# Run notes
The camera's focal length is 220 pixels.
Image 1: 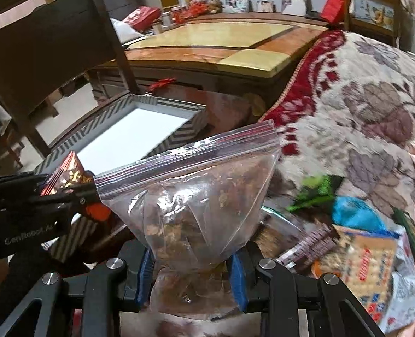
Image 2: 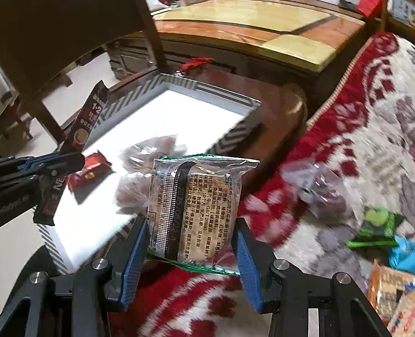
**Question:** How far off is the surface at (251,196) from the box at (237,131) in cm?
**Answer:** 8.2 cm

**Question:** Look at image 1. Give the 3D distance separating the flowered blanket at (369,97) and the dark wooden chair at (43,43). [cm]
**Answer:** 72.4 cm

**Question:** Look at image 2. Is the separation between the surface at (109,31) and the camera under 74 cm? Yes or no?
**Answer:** yes

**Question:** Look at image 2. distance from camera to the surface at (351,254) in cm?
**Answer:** 18.3 cm

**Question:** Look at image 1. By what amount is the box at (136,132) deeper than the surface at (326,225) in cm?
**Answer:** 22.2 cm

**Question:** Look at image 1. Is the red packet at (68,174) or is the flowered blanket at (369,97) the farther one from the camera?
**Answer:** the flowered blanket

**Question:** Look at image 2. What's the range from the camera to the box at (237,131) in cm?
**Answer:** 27.1 cm

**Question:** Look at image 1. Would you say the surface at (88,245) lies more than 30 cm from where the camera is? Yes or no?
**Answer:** no

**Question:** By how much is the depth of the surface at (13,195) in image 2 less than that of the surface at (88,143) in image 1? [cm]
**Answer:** 31.8 cm

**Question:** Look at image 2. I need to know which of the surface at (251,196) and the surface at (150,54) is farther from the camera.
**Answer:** the surface at (150,54)

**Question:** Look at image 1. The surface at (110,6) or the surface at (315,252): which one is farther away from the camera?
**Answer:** the surface at (110,6)

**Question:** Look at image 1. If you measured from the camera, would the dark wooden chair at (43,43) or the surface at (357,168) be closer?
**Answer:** the surface at (357,168)

